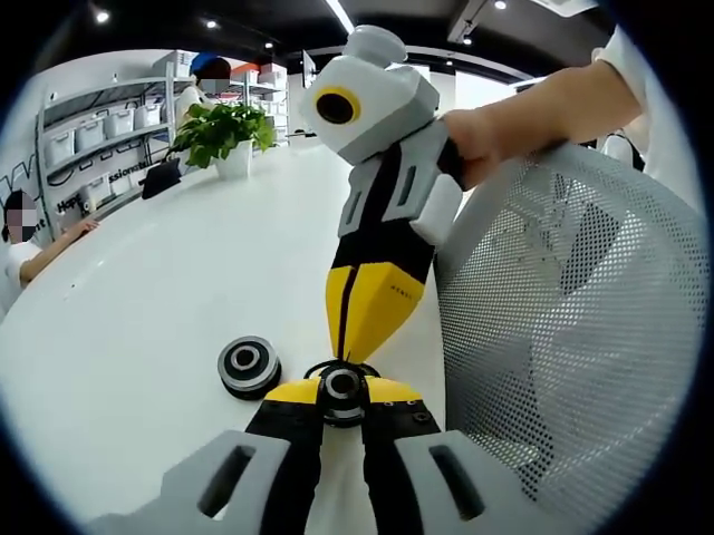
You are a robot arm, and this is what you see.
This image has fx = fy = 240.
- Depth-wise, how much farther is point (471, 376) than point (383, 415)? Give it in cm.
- 7.7 cm
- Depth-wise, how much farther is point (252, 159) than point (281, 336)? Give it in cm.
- 93.0 cm
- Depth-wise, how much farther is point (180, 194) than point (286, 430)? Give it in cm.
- 54.9 cm
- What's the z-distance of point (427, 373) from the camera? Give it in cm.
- 14.8 cm
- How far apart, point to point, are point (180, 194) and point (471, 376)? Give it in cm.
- 88.3 cm
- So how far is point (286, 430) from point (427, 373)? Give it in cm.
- 11.5 cm
